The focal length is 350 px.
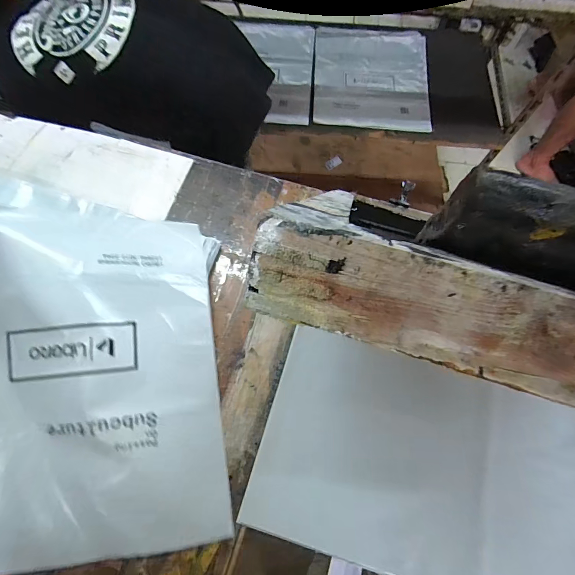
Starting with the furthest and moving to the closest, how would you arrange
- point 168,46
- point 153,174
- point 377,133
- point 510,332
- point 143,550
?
point 377,133 → point 168,46 → point 153,174 → point 143,550 → point 510,332

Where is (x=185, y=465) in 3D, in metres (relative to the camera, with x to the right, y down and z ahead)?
(-0.146, 0.255, 0.499)

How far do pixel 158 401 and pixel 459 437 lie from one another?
46.3 cm

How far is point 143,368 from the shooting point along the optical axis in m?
0.524

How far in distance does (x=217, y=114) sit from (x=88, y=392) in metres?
0.721

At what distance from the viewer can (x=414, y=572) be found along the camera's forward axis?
0.469 m

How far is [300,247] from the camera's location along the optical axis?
0.415 feet

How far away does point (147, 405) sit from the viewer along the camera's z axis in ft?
1.671

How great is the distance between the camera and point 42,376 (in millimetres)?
499

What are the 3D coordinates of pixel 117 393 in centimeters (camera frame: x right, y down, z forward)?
(-24.2, 15.1, 49.8)

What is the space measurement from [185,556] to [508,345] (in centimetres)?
53.1

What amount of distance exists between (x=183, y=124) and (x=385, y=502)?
0.907m

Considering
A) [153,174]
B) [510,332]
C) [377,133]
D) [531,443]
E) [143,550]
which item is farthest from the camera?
[377,133]

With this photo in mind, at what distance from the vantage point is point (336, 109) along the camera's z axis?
125.4 cm

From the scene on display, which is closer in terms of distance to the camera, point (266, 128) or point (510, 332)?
point (510, 332)

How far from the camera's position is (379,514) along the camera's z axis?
0.513 meters

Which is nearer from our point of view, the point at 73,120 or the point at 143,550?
the point at 143,550

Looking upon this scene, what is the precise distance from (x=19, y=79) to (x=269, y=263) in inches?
39.44

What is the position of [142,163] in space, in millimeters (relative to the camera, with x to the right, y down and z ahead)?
(-296, -253, 712)

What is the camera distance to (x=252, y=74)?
0.874m

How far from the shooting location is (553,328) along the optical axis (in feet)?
0.386

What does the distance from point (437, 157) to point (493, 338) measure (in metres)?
1.920

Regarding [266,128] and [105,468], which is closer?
[105,468]
